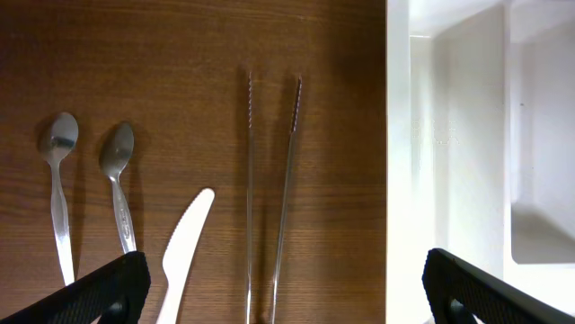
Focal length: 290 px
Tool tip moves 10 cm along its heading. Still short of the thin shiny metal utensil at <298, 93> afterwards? Yes
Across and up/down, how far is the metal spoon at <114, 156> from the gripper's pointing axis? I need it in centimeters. You'd move 13.9 cm left and 2.6 cm down.
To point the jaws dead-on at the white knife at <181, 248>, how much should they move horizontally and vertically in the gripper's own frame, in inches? You'd move 3.4 in left and 3.8 in down.
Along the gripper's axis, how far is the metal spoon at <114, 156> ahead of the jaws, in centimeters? 14.1 cm along the approach axis.
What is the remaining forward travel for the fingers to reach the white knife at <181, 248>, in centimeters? About 11.1 cm.
